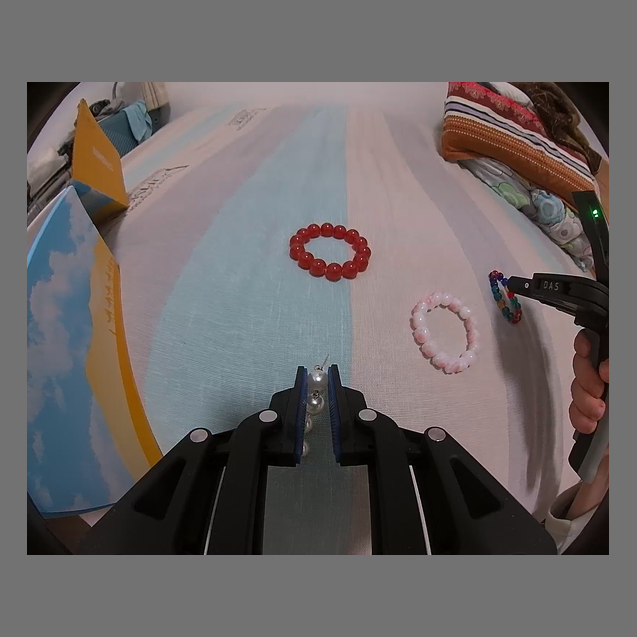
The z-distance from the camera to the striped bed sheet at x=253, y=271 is 18.0cm.
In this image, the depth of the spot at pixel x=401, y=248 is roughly 21.3cm.
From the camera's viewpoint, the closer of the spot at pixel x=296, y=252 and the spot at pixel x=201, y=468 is the spot at pixel x=201, y=468.
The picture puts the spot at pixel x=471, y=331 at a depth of 16.3cm.
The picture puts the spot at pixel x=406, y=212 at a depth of 25.9cm.
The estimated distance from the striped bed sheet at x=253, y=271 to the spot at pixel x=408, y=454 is 16.9cm.
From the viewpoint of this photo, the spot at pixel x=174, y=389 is 12.7cm away.
